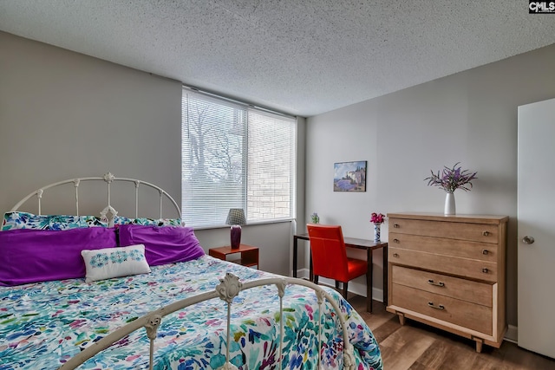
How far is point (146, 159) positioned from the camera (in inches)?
108

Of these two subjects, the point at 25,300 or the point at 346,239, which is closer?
the point at 25,300

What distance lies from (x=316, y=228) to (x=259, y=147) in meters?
1.40

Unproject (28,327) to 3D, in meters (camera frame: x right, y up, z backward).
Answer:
(-1.02, -0.59, -1.16)

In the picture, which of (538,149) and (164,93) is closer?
(538,149)

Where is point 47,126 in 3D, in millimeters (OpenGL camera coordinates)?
(-1811, 457, -2223)

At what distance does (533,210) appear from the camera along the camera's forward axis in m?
2.20

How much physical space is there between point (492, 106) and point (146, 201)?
335cm

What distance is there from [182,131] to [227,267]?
5.38 ft

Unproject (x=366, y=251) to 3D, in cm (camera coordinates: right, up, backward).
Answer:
(108, -81, -342)

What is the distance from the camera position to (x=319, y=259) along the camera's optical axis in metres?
3.15

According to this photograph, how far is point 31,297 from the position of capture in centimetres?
149

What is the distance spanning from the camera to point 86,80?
7.89 ft

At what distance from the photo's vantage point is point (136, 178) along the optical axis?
2676mm

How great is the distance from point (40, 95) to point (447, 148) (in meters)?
3.63

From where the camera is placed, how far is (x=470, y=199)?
2.68 m

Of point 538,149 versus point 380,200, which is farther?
point 380,200

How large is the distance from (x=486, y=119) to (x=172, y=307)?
300 cm

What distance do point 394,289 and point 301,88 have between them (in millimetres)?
2286

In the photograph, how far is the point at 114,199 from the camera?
8.36ft

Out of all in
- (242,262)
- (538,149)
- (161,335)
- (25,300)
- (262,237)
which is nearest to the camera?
(161,335)

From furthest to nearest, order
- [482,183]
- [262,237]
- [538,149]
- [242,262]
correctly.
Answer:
1. [262,237]
2. [242,262]
3. [482,183]
4. [538,149]

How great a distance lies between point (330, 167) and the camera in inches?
156
